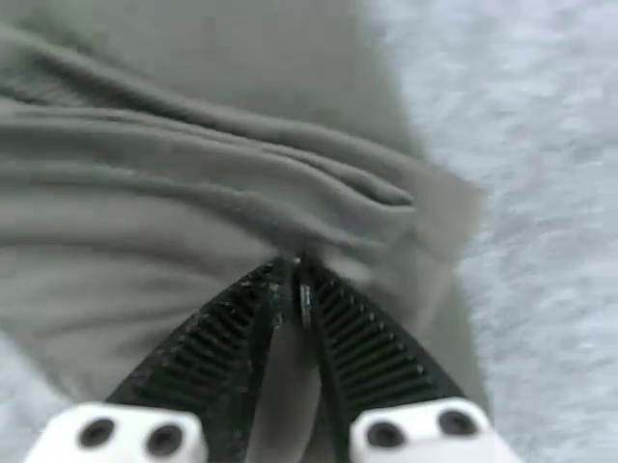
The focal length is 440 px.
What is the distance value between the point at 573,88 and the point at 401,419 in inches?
3.50

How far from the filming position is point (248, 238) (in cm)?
12.3

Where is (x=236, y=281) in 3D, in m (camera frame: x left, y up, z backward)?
(0.020, -0.016, -0.128)

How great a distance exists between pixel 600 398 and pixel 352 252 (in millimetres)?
111

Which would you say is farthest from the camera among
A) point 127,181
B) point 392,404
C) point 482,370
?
point 482,370

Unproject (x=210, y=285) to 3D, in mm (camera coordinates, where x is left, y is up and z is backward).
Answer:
(27, -18, -128)

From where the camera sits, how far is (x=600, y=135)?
0.113 m

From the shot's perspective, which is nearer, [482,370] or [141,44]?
[141,44]

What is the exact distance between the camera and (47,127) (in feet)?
0.345

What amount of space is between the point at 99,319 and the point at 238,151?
6.6 cm

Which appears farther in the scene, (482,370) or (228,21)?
(482,370)

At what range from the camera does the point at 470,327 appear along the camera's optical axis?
0.138m

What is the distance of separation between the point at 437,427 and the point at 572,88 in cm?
8.7

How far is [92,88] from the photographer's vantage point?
10.3cm

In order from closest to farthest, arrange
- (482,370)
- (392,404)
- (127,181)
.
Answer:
(392,404) → (127,181) → (482,370)

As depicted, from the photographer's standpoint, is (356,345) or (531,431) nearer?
(356,345)

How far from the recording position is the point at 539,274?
0.429 feet

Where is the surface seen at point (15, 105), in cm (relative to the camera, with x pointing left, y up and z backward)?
(6.8, 2.9, -10.4)

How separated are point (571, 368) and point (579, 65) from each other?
100mm

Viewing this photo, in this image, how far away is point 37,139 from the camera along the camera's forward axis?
0.106 m

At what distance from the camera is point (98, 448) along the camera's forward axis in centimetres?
7.1

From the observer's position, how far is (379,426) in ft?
0.247

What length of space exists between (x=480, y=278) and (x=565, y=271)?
25mm
